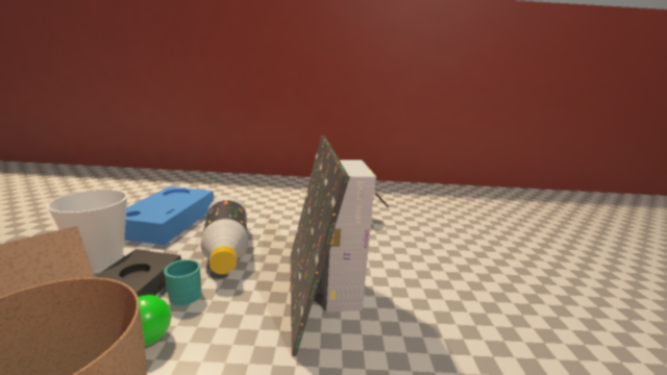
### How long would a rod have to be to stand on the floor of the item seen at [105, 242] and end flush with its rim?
8 cm

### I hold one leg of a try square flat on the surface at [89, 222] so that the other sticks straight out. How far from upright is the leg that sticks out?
80 degrees

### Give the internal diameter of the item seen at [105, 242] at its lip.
8 cm

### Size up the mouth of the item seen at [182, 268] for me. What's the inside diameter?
3 cm

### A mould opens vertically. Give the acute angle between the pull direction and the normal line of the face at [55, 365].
86 degrees

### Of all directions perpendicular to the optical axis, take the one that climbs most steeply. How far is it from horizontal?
72 degrees

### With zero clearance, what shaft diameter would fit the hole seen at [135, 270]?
3 cm

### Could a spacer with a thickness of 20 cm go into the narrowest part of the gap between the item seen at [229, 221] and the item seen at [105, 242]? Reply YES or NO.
NO

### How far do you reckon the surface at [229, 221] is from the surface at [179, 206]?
14 cm

